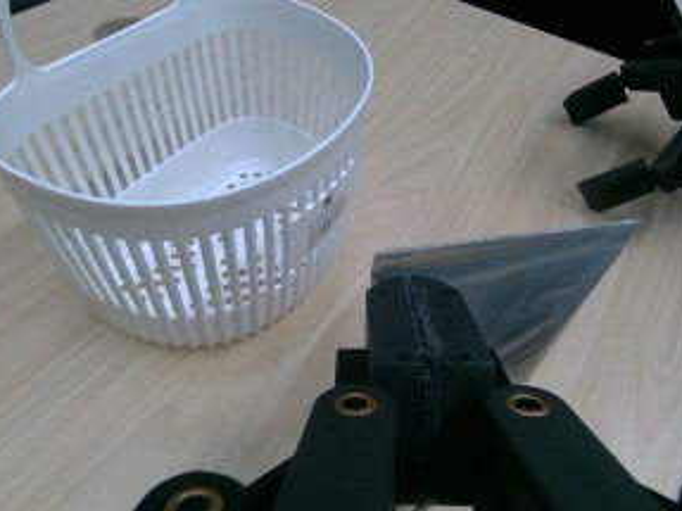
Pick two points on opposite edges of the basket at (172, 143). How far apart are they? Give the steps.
Actual span ≈ 12.8 cm
Opposite edges: (1, 173), (355, 173)
Span in pixels = 355 - 1 = 354 px
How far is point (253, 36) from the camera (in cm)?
26.9
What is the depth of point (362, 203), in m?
0.32
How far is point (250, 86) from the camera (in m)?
0.29
